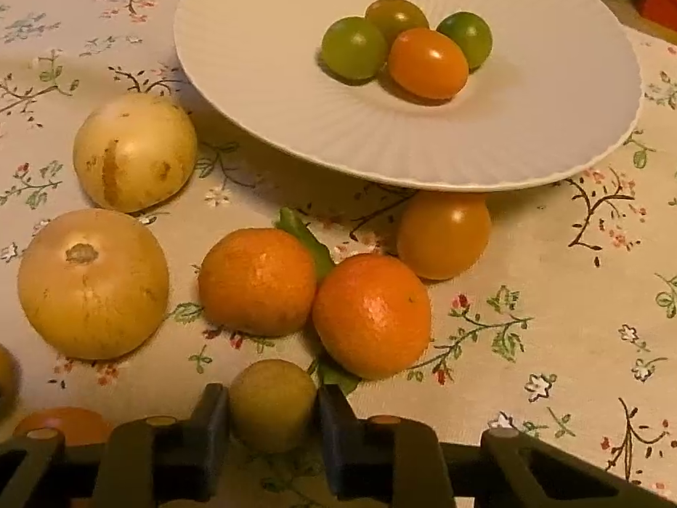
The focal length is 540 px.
dist the big pale melon at (x=93, y=282) to the oranges at (x=370, y=314) = 0.08 m
the oranges aperture needed = 0.04 m
the oranges vs the white plate nearer = the oranges
